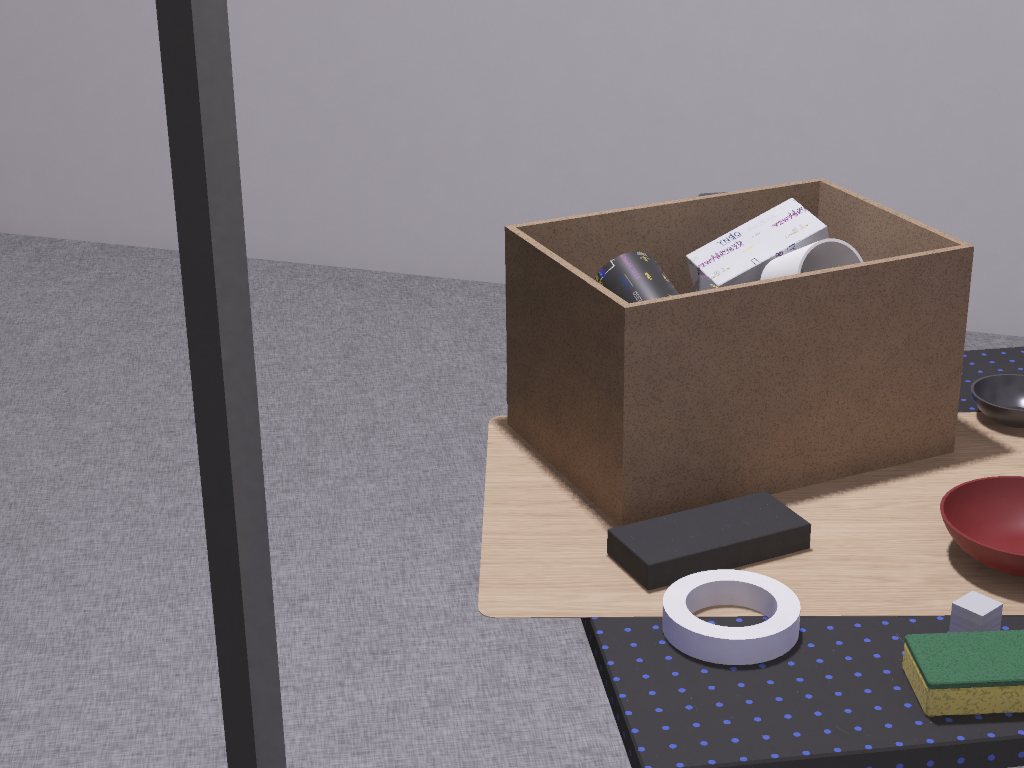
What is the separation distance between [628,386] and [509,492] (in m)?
0.196

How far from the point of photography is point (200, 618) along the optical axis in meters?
3.204

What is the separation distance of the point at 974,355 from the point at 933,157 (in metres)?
2.493

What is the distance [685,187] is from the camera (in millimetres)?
4590

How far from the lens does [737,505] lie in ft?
5.183

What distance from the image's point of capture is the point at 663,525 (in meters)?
1.546

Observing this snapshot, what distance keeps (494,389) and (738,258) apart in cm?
245.9

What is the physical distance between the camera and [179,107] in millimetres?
1005

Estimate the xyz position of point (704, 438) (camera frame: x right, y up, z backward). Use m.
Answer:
(0.180, -0.051, -1.598)

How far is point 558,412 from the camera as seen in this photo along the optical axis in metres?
1.685

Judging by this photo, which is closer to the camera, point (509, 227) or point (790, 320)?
point (790, 320)

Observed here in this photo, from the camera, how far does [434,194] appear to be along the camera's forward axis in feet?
15.862

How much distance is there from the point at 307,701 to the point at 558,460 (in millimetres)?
1385

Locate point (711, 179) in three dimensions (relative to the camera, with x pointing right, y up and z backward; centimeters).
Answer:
(53.1, 54.5, -455.8)

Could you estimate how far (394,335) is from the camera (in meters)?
4.515

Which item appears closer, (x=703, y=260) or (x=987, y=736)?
(x=987, y=736)

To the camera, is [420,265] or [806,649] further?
[420,265]
